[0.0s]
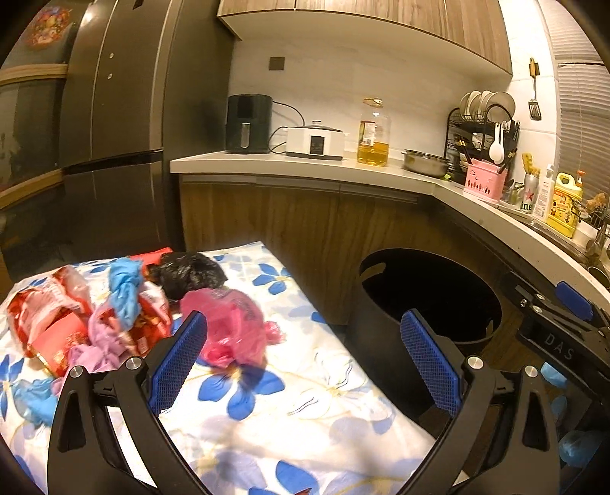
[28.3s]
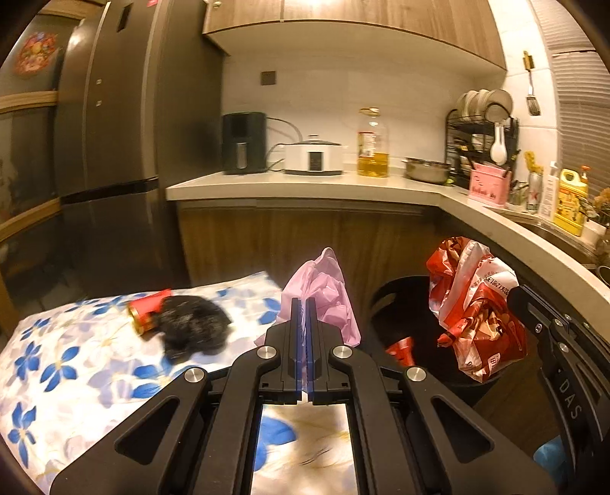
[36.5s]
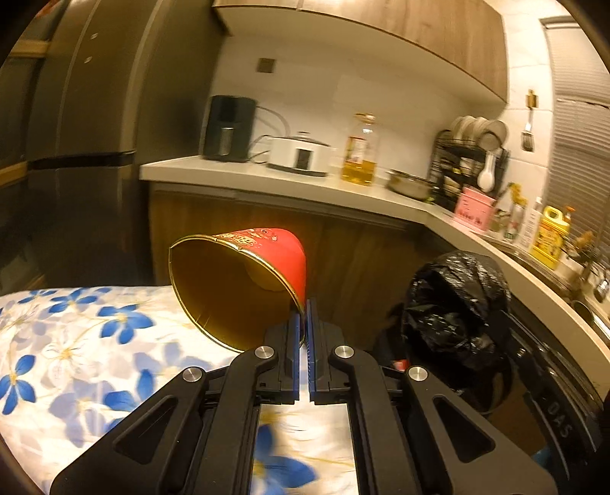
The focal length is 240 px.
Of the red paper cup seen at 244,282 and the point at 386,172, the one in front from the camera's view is the red paper cup seen at 244,282.
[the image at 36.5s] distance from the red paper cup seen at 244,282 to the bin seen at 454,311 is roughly fifteen centimetres
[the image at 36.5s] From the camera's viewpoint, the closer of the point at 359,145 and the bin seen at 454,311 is the bin seen at 454,311.
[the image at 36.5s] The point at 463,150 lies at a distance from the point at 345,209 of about eighty-three centimetres.
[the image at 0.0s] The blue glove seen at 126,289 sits eighteen centimetres from the camera.
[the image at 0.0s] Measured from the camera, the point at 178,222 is eighty-eight centimetres away.
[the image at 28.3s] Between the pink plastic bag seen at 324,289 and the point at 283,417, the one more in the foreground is the pink plastic bag seen at 324,289.
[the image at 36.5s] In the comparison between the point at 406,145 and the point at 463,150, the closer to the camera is the point at 463,150.
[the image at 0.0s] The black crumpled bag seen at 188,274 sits thirty centimetres from the camera.
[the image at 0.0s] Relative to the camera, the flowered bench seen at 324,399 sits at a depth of twenty-one centimetres.
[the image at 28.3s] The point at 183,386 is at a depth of six centimetres.
